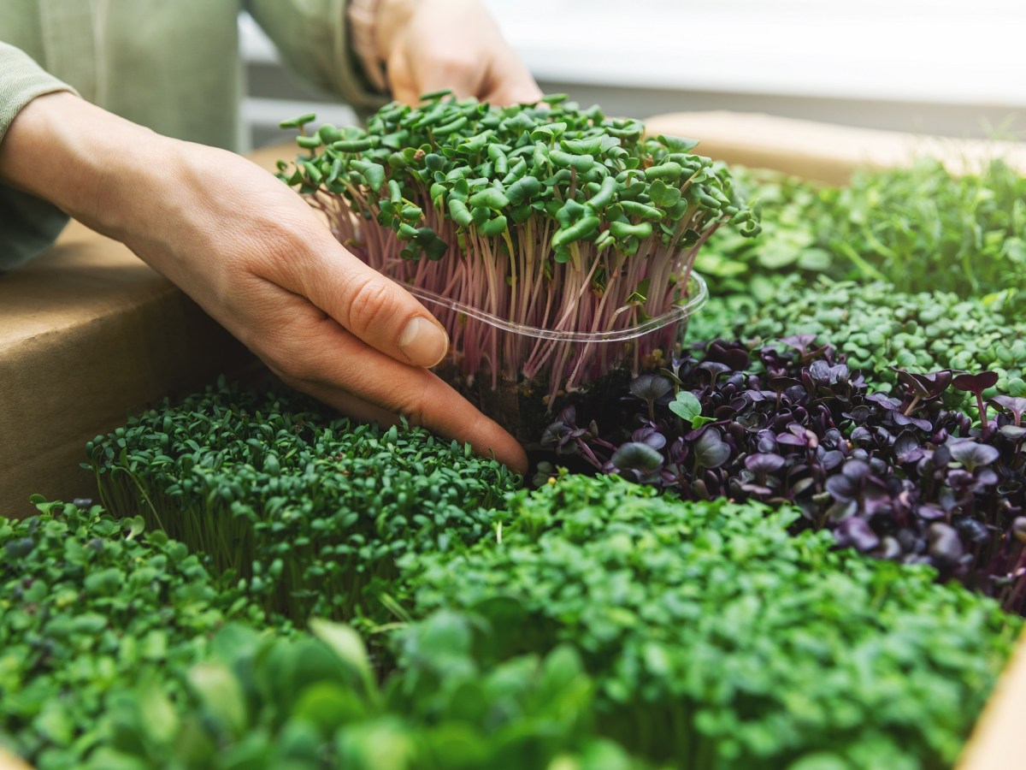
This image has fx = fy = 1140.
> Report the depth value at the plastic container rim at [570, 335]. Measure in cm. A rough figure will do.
Around 34 cm
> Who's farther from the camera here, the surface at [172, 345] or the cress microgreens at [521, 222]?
The surface at [172, 345]
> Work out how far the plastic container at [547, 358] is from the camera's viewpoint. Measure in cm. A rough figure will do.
Around 35 cm
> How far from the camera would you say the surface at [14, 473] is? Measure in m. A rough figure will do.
Around 0.34 m
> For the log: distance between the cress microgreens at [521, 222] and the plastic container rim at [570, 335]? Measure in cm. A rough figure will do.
Around 4 cm
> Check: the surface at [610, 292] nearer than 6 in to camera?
No
